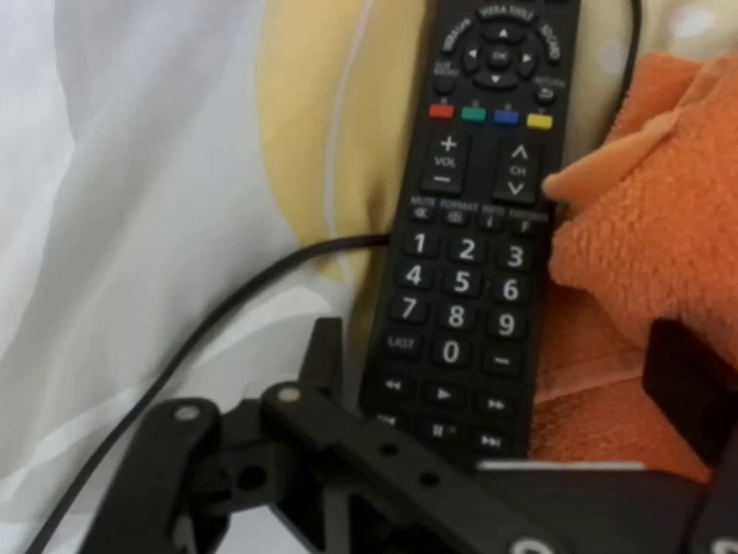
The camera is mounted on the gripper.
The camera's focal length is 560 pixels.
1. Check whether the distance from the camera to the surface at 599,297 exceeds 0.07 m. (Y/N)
Y
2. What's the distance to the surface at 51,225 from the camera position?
0.179 m
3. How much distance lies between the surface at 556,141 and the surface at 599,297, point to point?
0.054 m
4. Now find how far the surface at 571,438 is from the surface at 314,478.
0.092 m
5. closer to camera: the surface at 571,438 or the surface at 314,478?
the surface at 314,478
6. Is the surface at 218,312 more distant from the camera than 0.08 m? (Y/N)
Y
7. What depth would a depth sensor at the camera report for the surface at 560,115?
0.179 m
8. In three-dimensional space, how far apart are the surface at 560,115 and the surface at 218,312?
0.123 m
